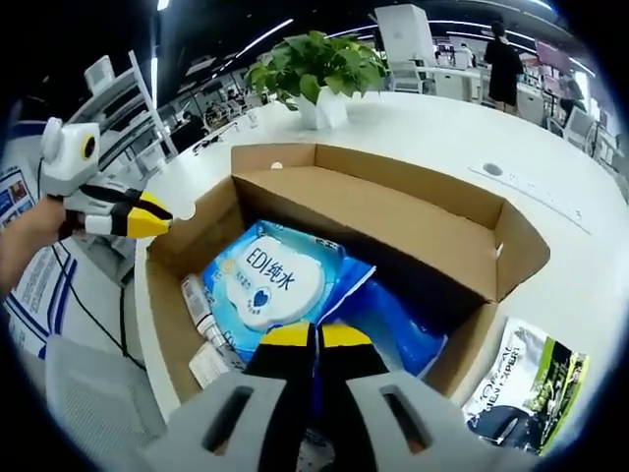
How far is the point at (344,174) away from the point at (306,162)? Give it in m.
0.072
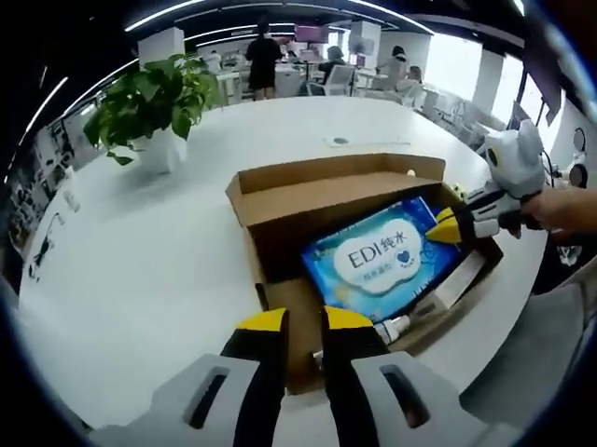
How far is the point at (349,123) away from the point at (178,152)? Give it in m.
0.550
